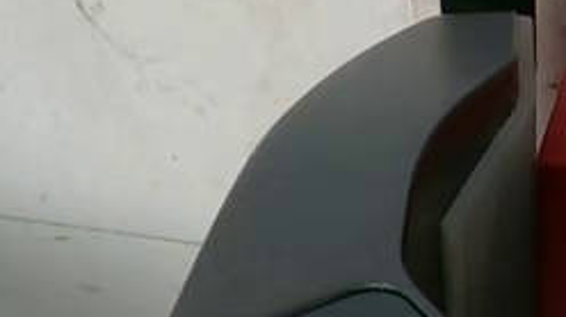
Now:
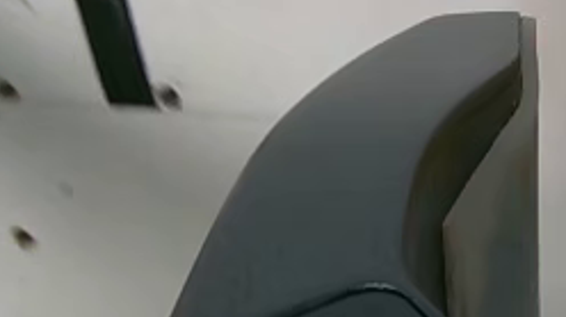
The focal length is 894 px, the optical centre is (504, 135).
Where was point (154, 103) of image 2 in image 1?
out of view
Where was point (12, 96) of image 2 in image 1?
out of view
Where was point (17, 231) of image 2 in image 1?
out of view
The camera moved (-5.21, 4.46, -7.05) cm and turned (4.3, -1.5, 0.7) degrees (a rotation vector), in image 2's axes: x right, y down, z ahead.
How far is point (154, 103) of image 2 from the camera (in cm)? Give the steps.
Same point in image 1: out of view, so can't triangulate
Depth ≈ 30.7 cm
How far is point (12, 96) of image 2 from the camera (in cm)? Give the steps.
Same point in image 1: out of view, so can't triangulate
Depth ≈ 32.0 cm
